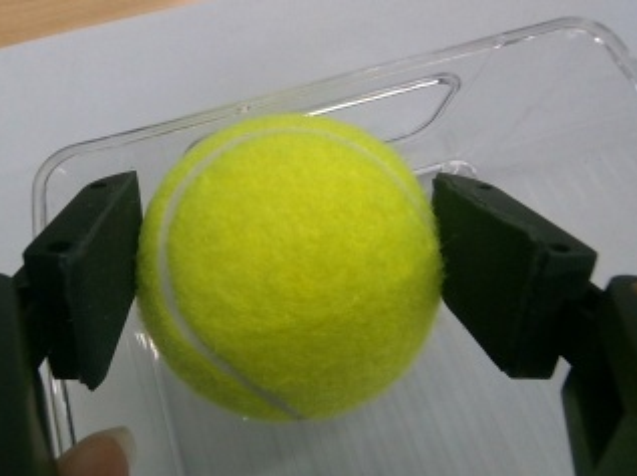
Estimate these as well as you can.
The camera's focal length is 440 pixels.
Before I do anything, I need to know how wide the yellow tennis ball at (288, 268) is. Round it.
I'd put it at 7cm.

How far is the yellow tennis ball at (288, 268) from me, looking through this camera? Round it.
The yellow tennis ball at (288, 268) sits about 8cm away.

